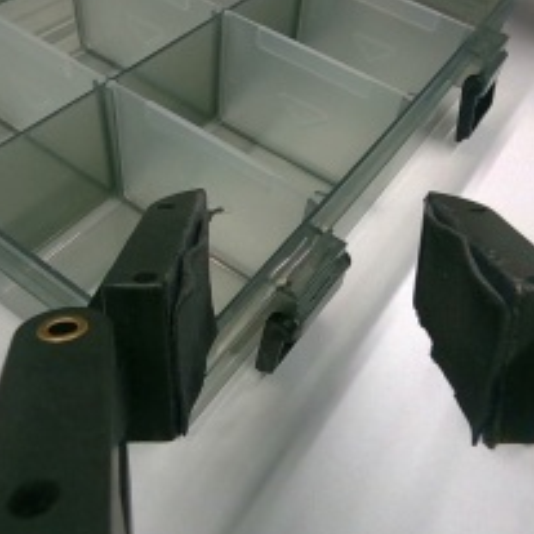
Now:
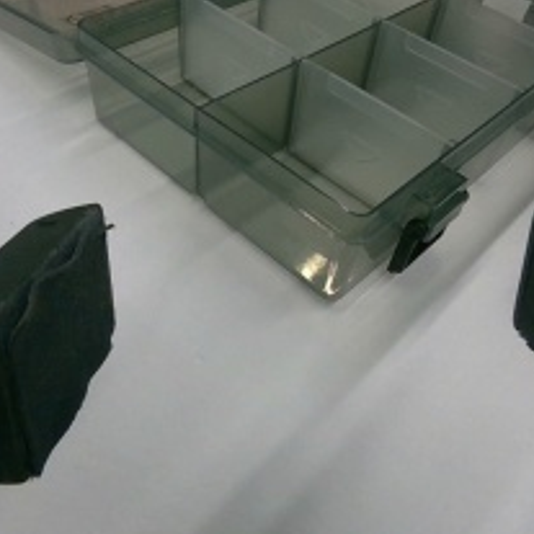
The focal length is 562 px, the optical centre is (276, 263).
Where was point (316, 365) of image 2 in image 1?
out of view
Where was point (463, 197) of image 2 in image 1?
[343, 262]
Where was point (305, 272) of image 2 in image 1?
hidden
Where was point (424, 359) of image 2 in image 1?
[314, 494]
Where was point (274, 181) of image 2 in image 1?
[55, 295]
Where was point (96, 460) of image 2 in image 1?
out of view
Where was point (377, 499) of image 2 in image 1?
out of view
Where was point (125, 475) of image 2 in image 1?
out of view
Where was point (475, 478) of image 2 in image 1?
out of view
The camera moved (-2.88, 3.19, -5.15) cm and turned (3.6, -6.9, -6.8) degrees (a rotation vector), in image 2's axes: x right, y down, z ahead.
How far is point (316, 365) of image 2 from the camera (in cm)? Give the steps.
Match in image 1: out of view, so can't triangulate
Depth ≈ 16.7 cm
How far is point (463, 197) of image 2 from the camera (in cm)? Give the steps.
Match in image 1: (343, 262)
Lens distortion: small
With the camera's turn undone = (343, 262) rotated by (-3.6, 6.9, 6.8) degrees = (411, 310)
Disparity in y = 310 − 197 = 113 px
Pixels from centre = 310 − 263 = 47 px
Depth = (focal length × move down − pixels from centre × move ahead) ÷ disparity = (562 × 3.19 − 47 × (-5.15)) ÷ 113 = (1792.78 − (-242.05)) ÷ 113 = 2034.83 ÷ 113 = 18.0 cm
